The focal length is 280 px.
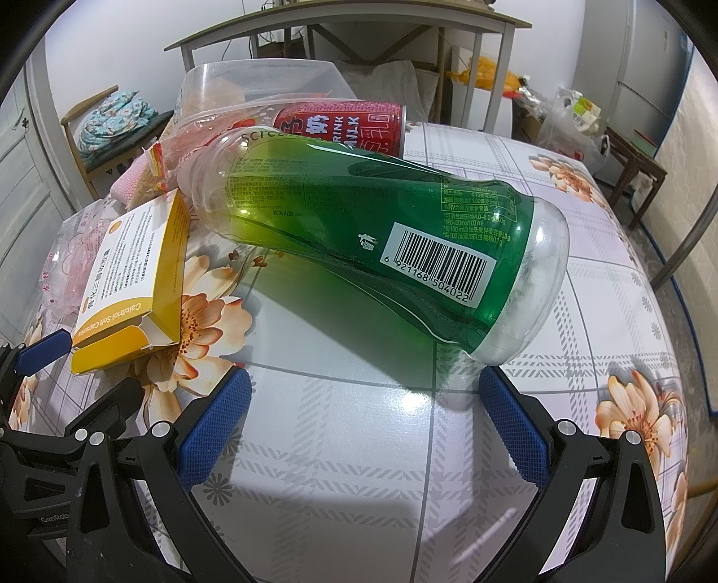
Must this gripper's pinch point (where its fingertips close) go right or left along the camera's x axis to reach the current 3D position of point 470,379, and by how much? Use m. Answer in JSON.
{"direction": "right", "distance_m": 0.051}

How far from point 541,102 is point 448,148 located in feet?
6.804

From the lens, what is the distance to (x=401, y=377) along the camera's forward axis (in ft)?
0.414

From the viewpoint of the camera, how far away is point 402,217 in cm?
9.2

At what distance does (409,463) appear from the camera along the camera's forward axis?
0.104 metres

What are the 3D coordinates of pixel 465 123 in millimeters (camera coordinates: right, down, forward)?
(644, -1122, 1394)

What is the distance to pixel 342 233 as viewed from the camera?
103 millimetres

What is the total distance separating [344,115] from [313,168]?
0.088 meters

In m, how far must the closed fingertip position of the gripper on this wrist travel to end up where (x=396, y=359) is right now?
0.018

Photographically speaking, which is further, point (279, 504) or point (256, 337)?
point (256, 337)

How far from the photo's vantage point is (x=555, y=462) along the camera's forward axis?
0.188 ft

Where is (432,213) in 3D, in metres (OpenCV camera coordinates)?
(0.024, -0.030, 0.088)

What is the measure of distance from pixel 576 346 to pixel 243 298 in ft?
0.651

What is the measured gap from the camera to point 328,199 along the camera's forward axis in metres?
0.101

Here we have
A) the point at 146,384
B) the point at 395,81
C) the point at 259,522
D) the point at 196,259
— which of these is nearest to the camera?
the point at 259,522

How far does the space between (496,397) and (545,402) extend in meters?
0.044

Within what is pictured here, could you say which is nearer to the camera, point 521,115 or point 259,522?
point 259,522

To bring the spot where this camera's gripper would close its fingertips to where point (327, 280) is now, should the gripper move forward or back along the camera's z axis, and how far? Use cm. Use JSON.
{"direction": "forward", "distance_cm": 2.6}

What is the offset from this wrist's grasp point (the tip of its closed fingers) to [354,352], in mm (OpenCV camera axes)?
(-4, -13, 4)

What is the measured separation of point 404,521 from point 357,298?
0.371 feet

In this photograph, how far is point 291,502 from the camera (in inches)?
3.72

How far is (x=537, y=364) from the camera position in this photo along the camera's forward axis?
126mm

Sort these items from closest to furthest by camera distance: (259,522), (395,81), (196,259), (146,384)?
(259,522) < (146,384) < (196,259) < (395,81)

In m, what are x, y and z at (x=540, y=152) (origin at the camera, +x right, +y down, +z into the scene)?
(0.222, -0.187, 0.257)

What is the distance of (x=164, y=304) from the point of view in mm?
119

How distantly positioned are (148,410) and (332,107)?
0.725 ft

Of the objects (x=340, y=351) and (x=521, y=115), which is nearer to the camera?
(x=340, y=351)
